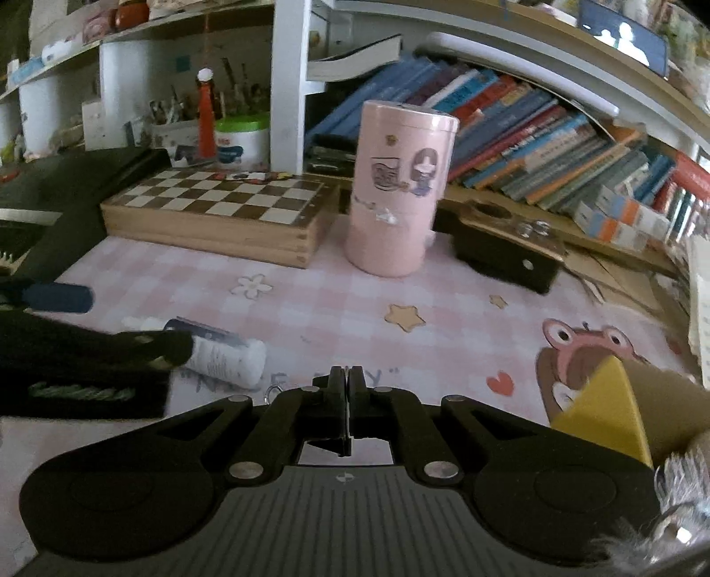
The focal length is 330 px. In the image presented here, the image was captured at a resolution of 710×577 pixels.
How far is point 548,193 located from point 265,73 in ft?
1.908

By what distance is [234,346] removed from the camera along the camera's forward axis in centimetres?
19.7

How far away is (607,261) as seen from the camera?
0.396 meters

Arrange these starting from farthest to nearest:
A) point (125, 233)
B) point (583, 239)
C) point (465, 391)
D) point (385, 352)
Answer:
point (583, 239), point (125, 233), point (385, 352), point (465, 391)

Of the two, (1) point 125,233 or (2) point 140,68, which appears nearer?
(1) point 125,233

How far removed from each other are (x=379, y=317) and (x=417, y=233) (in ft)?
0.289

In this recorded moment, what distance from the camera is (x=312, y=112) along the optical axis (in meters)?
0.435

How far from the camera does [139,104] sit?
1.740 ft

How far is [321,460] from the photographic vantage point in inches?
6.82

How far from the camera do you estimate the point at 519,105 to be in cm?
36.9

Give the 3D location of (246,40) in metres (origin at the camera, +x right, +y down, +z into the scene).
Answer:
(-0.205, -0.543, 0.533)

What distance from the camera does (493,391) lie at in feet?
0.730

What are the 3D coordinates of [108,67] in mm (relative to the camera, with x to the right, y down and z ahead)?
(-448, -436, 403)

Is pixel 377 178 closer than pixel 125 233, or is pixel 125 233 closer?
pixel 377 178

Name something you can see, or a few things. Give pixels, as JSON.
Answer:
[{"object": "binder clip", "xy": [331, 444]}]

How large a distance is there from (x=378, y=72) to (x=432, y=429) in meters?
0.474

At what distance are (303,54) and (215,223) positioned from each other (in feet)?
0.758

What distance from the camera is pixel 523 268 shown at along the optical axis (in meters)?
0.321
